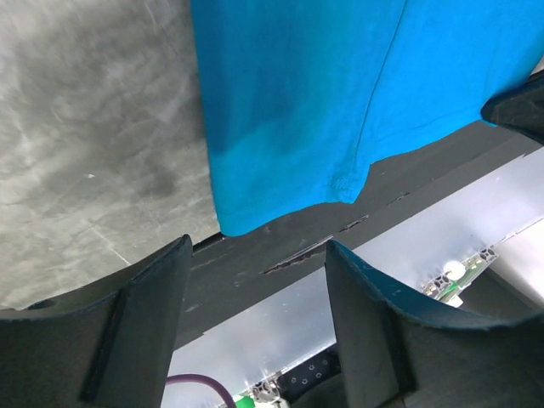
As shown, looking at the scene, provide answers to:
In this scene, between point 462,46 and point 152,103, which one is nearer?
point 152,103

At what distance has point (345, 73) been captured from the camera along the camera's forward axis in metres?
0.153

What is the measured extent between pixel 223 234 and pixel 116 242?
2.50 inches

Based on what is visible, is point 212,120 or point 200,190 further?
point 200,190

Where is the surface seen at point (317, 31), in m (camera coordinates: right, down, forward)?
(0.019, -0.069, 0.131)

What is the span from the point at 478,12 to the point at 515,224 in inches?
24.78

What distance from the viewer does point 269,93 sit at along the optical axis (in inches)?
5.59

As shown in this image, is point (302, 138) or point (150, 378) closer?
point (150, 378)

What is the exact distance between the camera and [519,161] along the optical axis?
360 mm

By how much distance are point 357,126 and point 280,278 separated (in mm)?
154

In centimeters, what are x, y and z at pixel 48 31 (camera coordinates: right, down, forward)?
(-6.4, -5.0, 9.4)

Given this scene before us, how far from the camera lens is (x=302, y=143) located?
0.173m

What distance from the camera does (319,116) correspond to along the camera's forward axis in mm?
166

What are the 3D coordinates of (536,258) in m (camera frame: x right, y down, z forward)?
(0.869, 0.172, 1.074)

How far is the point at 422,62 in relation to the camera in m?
0.170

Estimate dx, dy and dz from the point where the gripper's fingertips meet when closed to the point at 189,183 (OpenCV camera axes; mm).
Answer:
(-34, -29, 15)

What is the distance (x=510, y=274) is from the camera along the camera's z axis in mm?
1147

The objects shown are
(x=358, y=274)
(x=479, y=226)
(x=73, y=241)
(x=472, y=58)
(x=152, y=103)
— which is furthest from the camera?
(x=479, y=226)

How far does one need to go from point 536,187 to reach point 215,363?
20.39 inches

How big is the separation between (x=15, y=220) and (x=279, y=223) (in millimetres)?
144

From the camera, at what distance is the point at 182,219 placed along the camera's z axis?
182 mm

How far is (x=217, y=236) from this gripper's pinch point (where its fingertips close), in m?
0.066

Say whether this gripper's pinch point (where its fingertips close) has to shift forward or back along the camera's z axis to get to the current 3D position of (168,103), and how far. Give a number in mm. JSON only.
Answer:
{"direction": "back", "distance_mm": 21}

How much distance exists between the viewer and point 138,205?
0.524ft

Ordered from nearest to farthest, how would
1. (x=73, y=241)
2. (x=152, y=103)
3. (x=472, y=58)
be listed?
(x=152, y=103) → (x=73, y=241) → (x=472, y=58)

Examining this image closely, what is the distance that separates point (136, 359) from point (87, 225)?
8.6 cm

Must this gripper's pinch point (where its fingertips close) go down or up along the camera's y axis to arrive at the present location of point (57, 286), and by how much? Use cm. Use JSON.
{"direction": "down", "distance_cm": 2.5}
